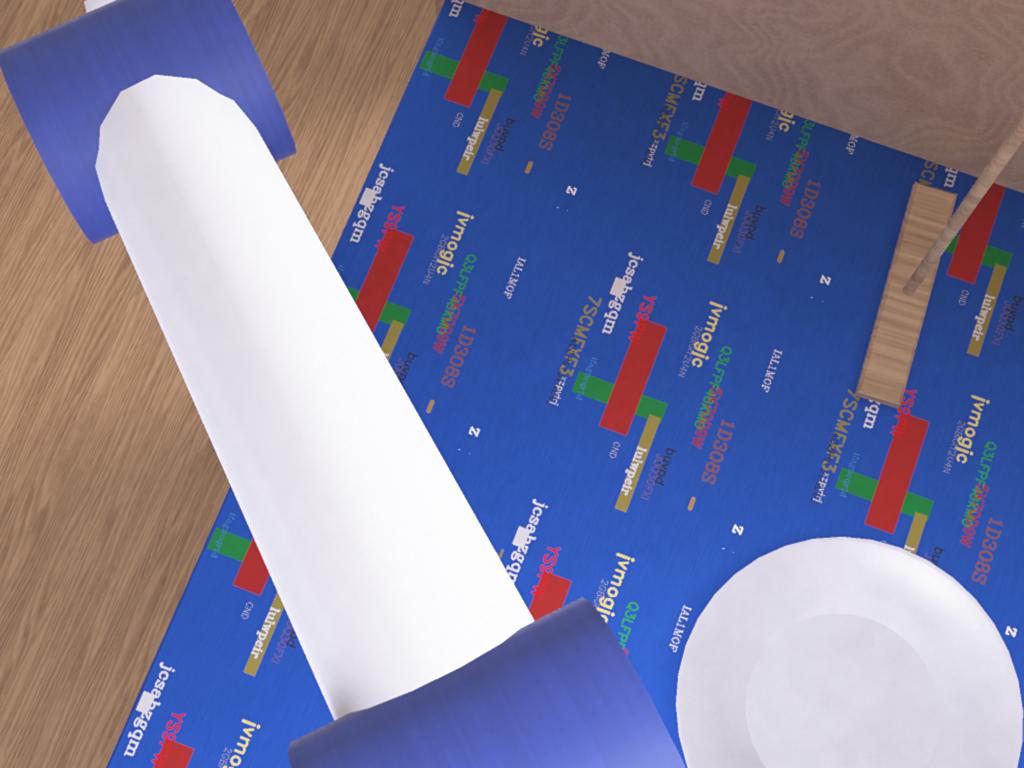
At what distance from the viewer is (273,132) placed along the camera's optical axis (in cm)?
73.1

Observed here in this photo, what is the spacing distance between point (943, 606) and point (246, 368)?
0.594m

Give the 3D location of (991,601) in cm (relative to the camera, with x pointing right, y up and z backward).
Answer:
(31.3, -14.2, -104.6)

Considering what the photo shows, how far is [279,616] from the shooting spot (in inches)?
41.19

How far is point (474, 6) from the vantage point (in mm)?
1167

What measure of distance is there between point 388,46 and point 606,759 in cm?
180.5

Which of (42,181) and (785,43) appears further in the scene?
(42,181)

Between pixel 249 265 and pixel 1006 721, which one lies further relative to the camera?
pixel 1006 721

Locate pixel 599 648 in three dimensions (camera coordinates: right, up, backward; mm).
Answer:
(26, -79, -480)

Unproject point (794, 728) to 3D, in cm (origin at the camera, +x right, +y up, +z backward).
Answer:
(18.0, -22.0, -102.0)

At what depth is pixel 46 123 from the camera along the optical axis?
69.7 cm

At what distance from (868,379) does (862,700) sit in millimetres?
212

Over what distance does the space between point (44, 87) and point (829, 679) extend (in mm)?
614

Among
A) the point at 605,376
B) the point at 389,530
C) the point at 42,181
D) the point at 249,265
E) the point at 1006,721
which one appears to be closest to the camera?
the point at 389,530

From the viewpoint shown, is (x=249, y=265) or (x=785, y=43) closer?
(x=249, y=265)

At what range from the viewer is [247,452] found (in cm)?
57.7

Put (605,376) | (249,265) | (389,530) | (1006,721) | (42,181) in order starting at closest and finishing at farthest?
(389,530) → (249,265) → (1006,721) → (605,376) → (42,181)

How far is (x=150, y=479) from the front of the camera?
2.004 meters

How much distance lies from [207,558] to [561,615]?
596mm

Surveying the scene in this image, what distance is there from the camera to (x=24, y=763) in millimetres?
1909

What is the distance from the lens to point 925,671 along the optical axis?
3.378ft

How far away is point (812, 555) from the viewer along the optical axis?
103.3cm

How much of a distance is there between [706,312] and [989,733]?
13.01 inches
